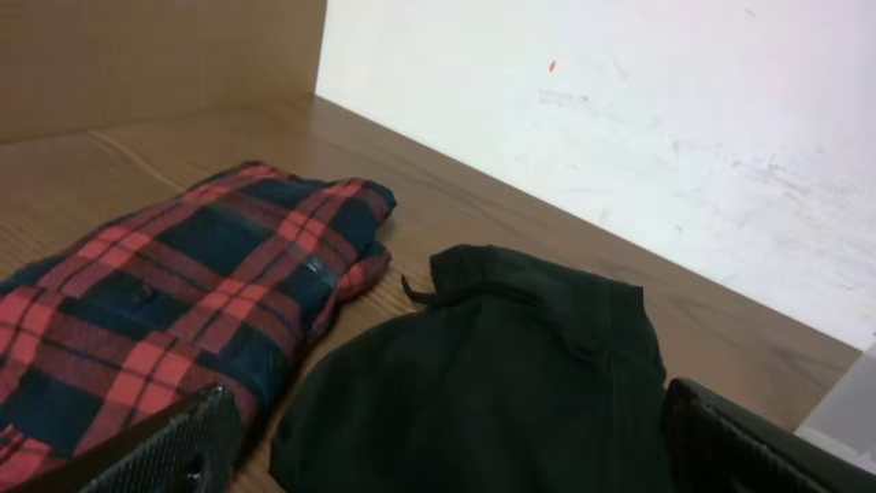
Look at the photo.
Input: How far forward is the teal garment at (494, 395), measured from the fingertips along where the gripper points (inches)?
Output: 4.6 in in the pointing direction.
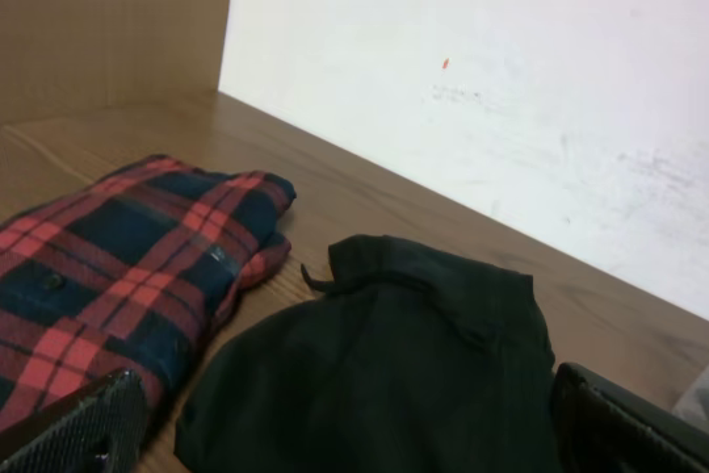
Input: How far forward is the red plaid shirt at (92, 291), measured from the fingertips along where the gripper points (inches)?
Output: 5.1 in in the pointing direction.
